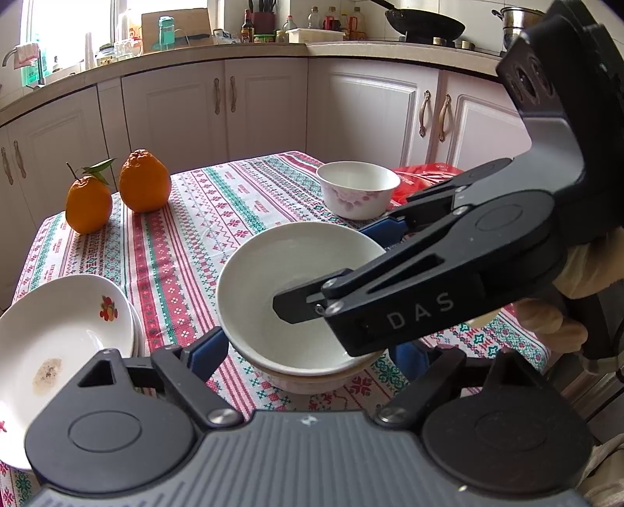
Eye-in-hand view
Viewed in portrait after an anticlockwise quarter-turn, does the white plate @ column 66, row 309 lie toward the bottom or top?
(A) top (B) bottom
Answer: (B)
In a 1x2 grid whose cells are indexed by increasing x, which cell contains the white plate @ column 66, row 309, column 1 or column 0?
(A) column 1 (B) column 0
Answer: (B)
